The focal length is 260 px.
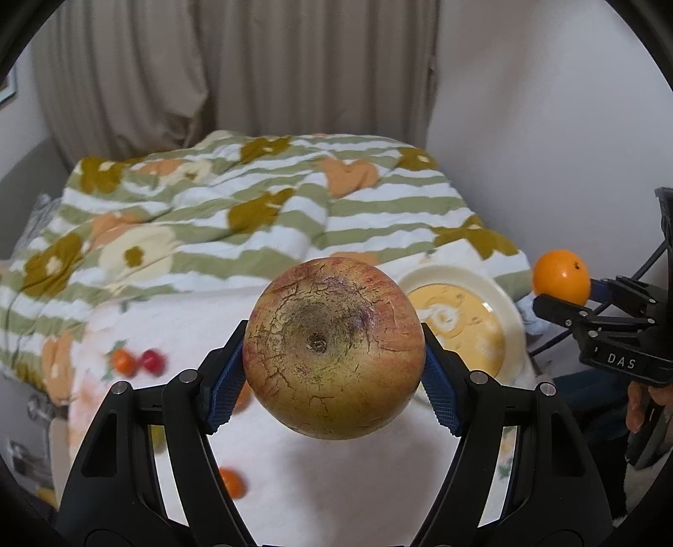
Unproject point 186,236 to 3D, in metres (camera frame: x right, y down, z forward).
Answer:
(-0.413, -0.058, 0.632)

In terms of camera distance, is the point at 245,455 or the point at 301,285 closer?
the point at 301,285

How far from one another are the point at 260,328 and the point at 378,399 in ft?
0.16

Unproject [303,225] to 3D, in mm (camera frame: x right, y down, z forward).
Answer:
(-76, -77, 625)

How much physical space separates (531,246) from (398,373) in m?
0.88

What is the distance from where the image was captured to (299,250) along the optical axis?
0.59 meters

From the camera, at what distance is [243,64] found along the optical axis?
89.7cm

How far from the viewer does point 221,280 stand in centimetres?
54.7

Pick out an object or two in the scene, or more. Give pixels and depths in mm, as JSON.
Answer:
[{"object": "cracked reddish-yellow apple", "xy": [333, 348], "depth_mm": 81}]

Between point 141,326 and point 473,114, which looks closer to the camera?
point 141,326

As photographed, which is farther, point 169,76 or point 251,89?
point 251,89

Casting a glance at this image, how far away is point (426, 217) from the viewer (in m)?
0.75

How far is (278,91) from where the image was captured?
1.07 metres

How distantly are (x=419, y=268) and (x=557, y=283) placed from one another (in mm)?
201

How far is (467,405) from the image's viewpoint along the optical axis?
63mm

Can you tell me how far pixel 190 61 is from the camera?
0.74 m

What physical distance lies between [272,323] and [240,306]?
0.26 m

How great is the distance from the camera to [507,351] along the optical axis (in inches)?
10.46
